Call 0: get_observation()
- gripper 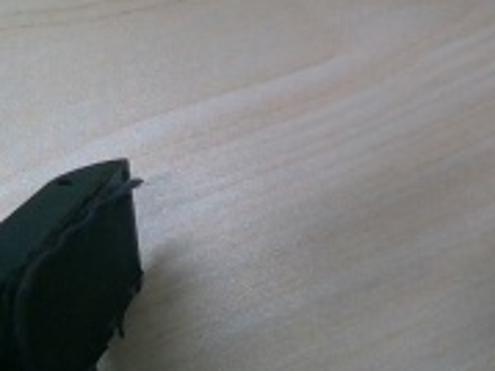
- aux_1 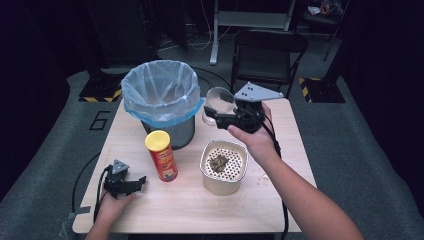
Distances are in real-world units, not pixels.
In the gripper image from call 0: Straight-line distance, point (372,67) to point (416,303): 0.050m.
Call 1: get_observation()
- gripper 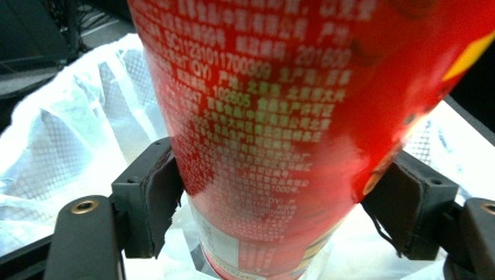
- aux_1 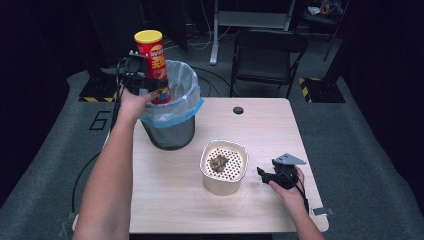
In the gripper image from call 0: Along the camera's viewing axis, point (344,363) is 0.096m out.
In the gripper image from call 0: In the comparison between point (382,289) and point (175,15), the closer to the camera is point (382,289).
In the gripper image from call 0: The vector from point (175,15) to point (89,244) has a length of 0.072m.
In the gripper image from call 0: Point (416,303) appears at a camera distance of 0.099m.
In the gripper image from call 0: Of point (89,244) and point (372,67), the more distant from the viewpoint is point (372,67).
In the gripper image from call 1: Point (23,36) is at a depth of 1.150m.
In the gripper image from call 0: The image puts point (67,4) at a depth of 0.137m.
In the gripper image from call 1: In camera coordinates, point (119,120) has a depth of 0.184m.
